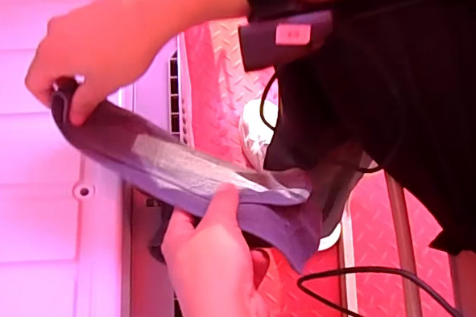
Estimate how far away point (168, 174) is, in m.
0.37
